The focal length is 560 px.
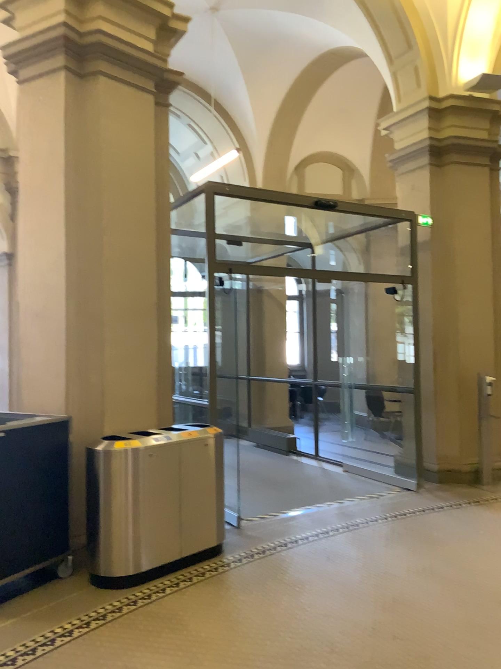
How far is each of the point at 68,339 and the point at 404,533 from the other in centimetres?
335

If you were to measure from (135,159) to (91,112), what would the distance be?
51 centimetres

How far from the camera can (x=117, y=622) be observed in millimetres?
3412

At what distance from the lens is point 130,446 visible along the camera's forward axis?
13.1 feet

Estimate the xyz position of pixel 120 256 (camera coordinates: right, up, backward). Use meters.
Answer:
(-1.09, 0.60, -4.70)

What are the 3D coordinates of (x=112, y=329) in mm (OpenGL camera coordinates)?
(-1142, -17, -4629)

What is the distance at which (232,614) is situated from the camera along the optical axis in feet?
11.3

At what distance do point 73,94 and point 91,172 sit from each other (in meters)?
0.68

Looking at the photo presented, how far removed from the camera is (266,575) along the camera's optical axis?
13.3ft

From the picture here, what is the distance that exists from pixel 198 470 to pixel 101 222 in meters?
2.16

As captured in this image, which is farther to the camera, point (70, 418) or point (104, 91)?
point (104, 91)

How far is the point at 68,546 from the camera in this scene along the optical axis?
4.23 metres

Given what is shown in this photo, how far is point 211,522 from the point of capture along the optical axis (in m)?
4.56

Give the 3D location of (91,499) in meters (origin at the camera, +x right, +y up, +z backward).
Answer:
(-1.26, -1.37, -4.45)

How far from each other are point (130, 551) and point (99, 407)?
115 cm

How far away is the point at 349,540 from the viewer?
4.73 meters

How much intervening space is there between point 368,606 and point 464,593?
28.5 inches

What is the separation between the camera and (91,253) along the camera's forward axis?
450 cm

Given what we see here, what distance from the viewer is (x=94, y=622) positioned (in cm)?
342
